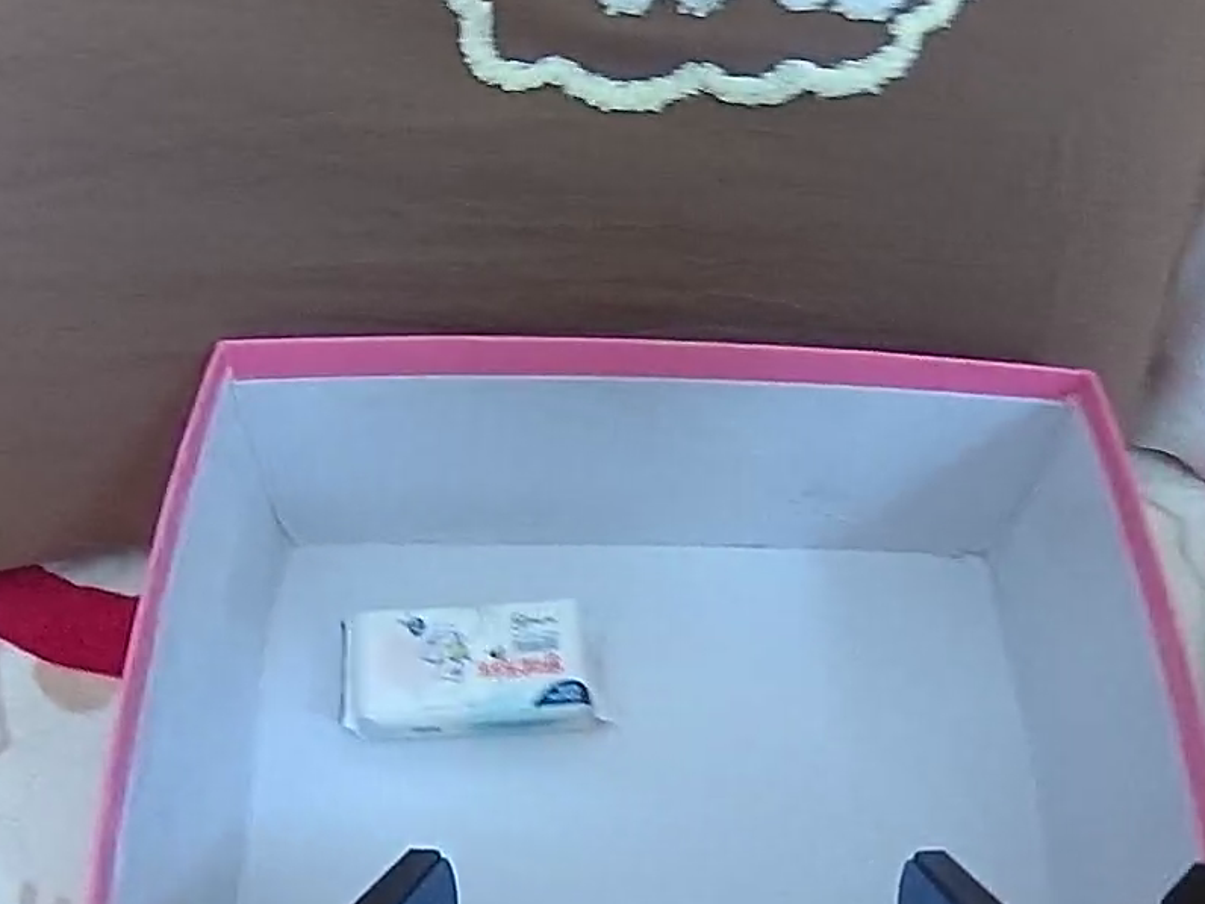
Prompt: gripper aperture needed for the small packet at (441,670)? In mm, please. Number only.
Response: 43

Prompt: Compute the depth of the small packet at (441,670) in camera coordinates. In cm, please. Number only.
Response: 36.9

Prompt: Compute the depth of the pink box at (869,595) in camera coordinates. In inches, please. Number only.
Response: 16.6

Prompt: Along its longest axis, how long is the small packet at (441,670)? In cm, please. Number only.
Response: 8.1

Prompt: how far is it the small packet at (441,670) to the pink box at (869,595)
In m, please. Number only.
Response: 0.162

